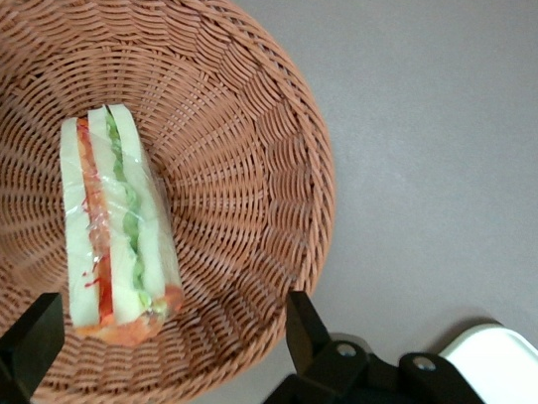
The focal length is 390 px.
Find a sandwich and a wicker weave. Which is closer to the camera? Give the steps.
Sandwich: at (124, 279), depth ≈ 18.1 cm
Wicker weave: at (56, 41), depth ≈ 26.1 cm
Comparison: 18.1 < 26.1
Closer: sandwich
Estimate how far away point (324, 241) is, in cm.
24.9
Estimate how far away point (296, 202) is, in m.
0.263
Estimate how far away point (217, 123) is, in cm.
27.8
